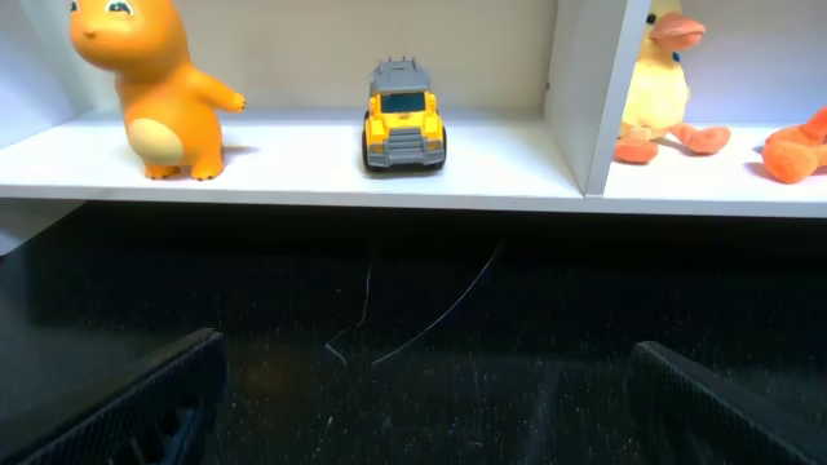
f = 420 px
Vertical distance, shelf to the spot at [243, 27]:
8cm
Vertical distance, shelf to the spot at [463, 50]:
6cm
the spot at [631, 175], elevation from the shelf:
0cm
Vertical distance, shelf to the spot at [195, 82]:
7cm
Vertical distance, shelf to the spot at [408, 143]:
3cm
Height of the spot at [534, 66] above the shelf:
4cm
